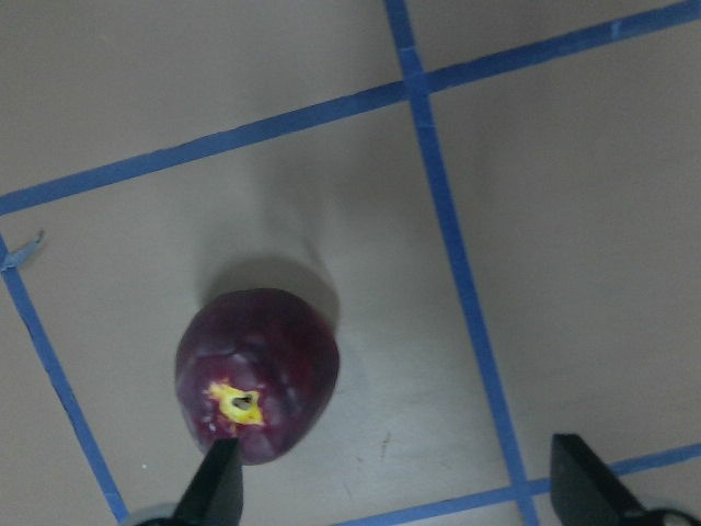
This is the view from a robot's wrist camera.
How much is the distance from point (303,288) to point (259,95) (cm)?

Somewhere around 10.0 cm.

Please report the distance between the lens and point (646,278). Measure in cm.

Roughly 26.7 cm from the viewpoint.

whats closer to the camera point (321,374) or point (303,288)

The nearer one is point (321,374).

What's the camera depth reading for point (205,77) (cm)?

24.6 cm from the camera.

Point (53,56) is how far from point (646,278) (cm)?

Roughly 31.8 cm.

